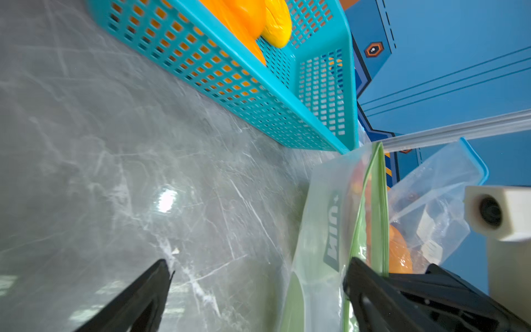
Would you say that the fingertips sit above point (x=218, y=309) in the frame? Yep.
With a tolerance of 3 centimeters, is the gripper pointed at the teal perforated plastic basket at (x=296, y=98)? Nope.
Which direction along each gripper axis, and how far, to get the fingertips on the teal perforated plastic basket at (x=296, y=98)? 3.1 centimeters to the right / 6.2 centimeters up / 10.6 centimeters forward.
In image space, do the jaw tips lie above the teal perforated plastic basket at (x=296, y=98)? Nope.
